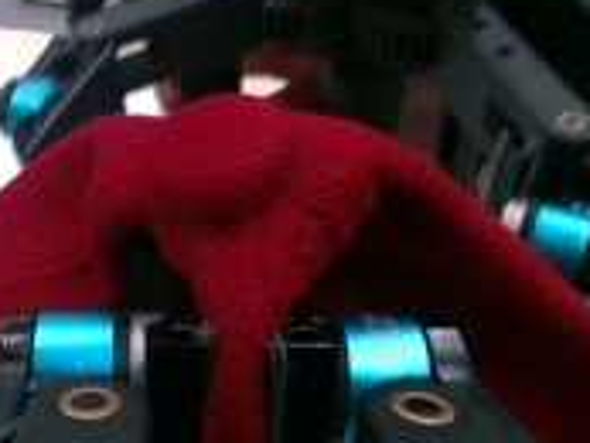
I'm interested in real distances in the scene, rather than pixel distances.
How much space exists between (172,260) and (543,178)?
85 millimetres

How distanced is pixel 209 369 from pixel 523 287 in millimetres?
41

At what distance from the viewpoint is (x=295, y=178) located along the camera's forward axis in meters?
0.093

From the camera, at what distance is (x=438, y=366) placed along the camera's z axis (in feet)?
0.292

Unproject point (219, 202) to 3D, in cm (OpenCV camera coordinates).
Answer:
(-0.9, -0.2, 8.9)

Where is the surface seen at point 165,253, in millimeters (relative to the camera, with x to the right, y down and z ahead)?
(-17, 4, 93)

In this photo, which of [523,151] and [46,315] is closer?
[46,315]

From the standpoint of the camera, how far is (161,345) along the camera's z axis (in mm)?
83

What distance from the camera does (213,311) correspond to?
0.285 ft

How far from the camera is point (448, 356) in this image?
0.295ft

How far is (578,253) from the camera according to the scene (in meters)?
0.146

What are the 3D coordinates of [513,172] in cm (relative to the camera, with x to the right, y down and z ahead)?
(4.1, -0.9, 15.5)

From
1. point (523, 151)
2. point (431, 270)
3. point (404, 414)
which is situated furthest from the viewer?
point (523, 151)

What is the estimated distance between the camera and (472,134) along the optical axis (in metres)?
0.168

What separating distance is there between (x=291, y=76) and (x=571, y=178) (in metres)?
0.084

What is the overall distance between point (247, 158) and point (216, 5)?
9.8cm

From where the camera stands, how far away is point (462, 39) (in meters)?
0.169

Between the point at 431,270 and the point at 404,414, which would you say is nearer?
the point at 404,414

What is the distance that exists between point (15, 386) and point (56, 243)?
0.117ft

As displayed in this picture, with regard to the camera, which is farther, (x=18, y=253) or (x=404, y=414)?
(x=18, y=253)

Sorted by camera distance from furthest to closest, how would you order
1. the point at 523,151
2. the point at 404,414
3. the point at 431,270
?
the point at 523,151 > the point at 431,270 > the point at 404,414

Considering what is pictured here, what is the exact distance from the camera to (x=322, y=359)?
8.7 cm

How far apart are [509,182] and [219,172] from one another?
83 mm
